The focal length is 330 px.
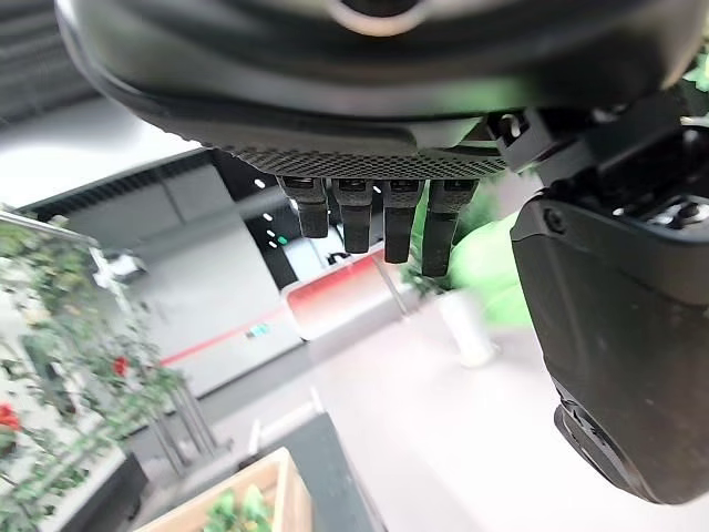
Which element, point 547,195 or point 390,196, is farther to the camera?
point 390,196

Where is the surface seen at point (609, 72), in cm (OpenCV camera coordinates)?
(3.3, -2.8, 4.6)

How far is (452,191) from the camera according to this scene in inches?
5.08

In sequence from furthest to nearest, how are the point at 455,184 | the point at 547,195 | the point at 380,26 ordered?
the point at 455,184, the point at 547,195, the point at 380,26

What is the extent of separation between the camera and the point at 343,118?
0.055 m

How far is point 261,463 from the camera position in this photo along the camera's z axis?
782 millimetres

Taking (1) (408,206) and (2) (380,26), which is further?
(1) (408,206)

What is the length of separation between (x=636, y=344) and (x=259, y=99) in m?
0.076

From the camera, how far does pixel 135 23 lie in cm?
4.5

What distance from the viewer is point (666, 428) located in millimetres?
63

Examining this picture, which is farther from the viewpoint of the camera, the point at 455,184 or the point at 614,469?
the point at 455,184

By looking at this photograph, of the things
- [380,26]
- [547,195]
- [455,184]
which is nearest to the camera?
[380,26]

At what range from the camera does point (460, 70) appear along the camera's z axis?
4.6 cm

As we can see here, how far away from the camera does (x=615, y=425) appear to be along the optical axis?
7.3 centimetres

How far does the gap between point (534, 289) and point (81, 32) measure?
9.0cm

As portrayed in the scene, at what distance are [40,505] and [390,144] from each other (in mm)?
1515

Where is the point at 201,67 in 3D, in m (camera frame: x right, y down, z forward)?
(-0.024, -0.030, 0.048)

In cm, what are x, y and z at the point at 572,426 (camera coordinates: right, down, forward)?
(5.3, 3.9, 8.9)

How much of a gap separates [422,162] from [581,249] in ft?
0.130

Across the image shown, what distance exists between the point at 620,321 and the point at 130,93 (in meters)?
0.092

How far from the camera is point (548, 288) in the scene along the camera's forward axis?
7.1cm

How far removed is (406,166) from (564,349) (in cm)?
5.7

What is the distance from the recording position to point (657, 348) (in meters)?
0.058
